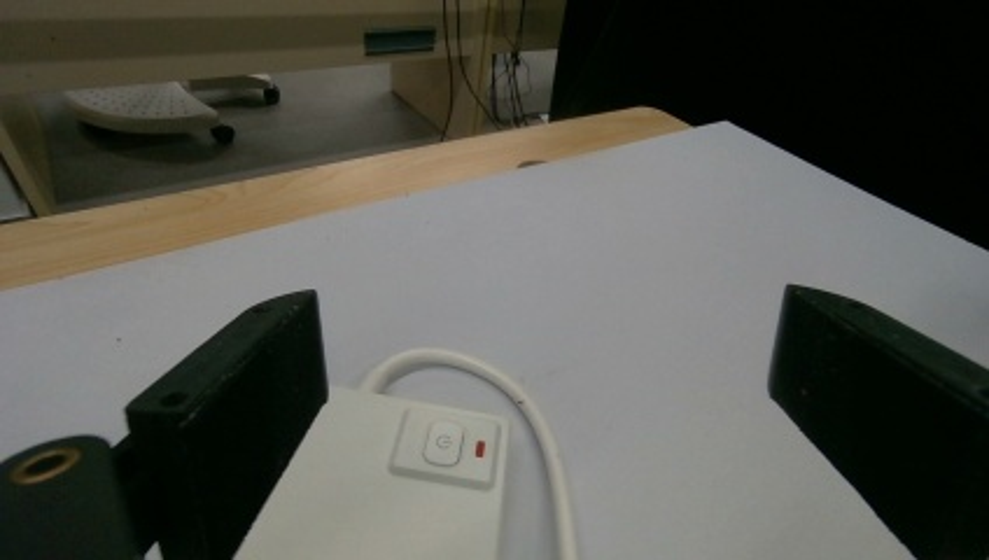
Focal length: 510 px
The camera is 19.8 cm above the table.
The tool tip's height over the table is 12.1 cm.
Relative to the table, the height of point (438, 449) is 2.7 cm.
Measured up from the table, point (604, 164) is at 0.0 cm.
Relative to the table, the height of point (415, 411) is 2.6 cm.
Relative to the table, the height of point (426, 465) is 2.7 cm.
